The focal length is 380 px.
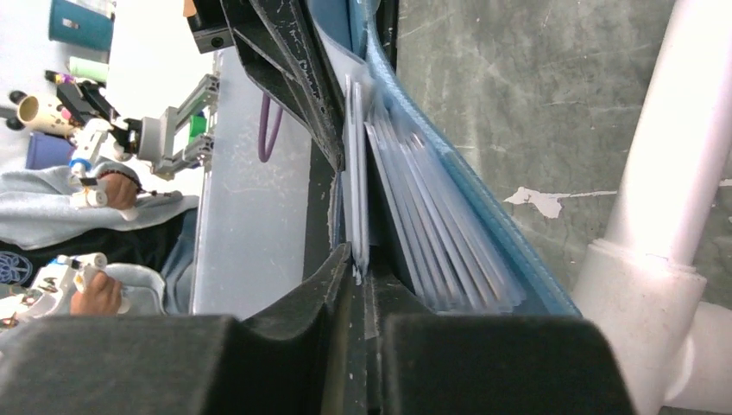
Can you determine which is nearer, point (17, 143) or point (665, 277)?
point (665, 277)

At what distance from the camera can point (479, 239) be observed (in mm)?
100

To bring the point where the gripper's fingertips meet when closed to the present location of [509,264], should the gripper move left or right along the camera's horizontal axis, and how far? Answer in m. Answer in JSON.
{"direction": "right", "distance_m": 0.043}

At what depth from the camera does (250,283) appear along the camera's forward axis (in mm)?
495

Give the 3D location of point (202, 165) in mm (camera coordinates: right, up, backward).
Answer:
(-348, 82, -762)

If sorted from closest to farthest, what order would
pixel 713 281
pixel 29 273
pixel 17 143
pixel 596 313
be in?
pixel 596 313 < pixel 713 281 < pixel 29 273 < pixel 17 143

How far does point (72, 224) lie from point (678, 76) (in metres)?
1.189

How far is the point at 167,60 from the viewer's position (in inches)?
83.34

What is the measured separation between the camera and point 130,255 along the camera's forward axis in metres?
1.028

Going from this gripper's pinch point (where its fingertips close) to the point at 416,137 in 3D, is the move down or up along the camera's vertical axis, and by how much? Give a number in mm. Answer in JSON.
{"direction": "up", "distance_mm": 38}

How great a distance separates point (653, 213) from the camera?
11.6 cm

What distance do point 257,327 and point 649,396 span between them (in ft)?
0.403

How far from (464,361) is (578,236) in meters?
0.183

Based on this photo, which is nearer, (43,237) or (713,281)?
(713,281)

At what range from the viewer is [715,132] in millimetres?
109

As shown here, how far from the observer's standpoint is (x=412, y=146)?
10.7 cm

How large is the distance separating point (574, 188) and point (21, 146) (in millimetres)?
2724

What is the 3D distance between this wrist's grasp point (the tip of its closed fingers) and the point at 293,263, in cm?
27.6

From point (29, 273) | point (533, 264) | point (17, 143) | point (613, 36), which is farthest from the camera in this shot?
point (17, 143)

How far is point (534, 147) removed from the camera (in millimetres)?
211

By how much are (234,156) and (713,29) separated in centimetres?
59.6

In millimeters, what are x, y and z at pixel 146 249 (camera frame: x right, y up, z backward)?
(-628, -121, -1031)

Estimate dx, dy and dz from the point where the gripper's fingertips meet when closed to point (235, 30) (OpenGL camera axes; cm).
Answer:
(-5.7, 9.8, -1.9)

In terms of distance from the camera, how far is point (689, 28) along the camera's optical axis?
115 millimetres

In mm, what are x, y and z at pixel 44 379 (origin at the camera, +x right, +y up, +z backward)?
(-27, -14, -30)

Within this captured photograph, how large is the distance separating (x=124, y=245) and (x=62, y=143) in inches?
55.34

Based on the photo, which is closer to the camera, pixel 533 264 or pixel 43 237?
pixel 533 264
